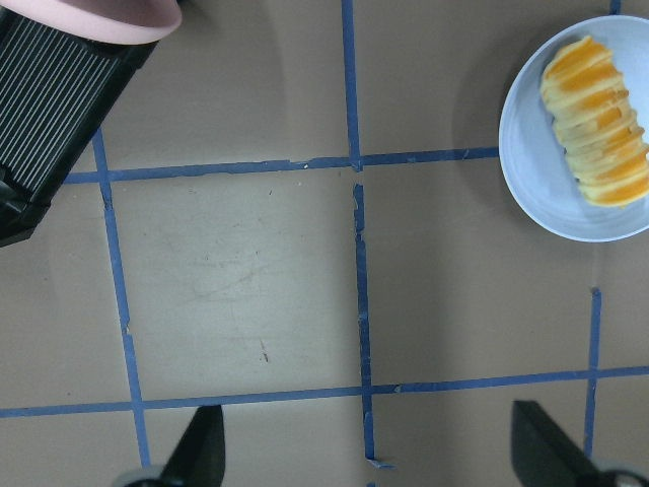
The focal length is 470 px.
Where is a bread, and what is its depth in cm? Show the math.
Position in the image: (584, 93)
Edge pixels: (566, 46), (627, 204)
Apparent size = sqrt((627 - 566)**2 + (204 - 46)**2) = 169 px
Physical size ~ 15.0 cm
Distance from the camera = focal length * physical size / apparent size = 470 * 15.0 / 169 = 41.7 cm
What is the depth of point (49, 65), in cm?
40.8
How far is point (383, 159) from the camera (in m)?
0.451
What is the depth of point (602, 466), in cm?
52.4
